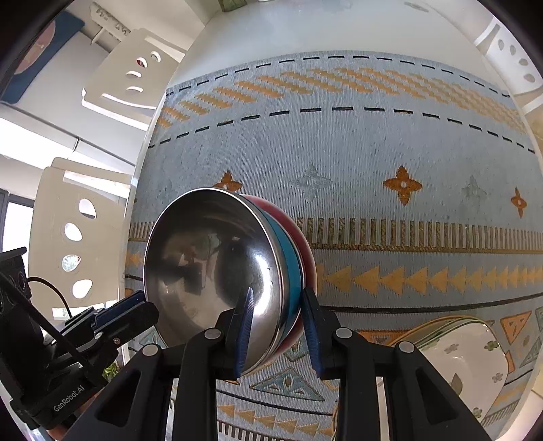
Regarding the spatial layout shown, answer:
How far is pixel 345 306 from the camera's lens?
187mm

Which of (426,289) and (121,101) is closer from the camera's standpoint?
(426,289)

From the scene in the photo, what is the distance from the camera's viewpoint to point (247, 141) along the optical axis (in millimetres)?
242

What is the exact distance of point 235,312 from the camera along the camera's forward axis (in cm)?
9.3

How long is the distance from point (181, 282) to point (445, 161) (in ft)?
0.98

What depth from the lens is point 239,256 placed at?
14.9cm

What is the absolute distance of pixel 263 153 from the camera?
0.23 meters

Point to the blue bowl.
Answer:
(288, 251)

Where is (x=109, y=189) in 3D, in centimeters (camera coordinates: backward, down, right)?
(-36.7, -12.0, -38.3)

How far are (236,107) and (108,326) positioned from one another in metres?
0.30

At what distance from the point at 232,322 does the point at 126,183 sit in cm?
48.2

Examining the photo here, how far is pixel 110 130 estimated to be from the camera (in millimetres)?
647

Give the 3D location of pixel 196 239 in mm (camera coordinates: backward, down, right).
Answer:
(-148, -1, -57)

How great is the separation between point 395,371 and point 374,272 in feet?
0.45

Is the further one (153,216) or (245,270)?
(153,216)

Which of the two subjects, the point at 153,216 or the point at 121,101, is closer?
the point at 153,216

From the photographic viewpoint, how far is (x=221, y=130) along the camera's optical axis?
0.26 meters

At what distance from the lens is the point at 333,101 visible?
215 mm
